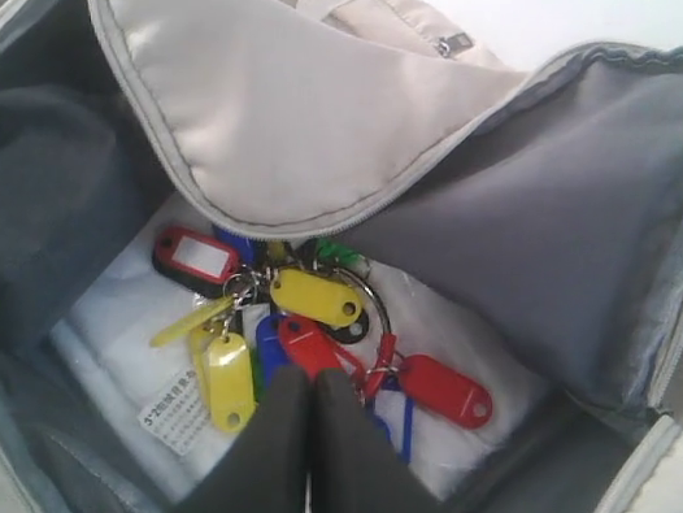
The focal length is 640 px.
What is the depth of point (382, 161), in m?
0.260
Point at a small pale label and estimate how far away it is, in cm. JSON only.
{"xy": [175, 417], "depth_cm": 30.5}
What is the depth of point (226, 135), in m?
0.243
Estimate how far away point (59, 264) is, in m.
0.298
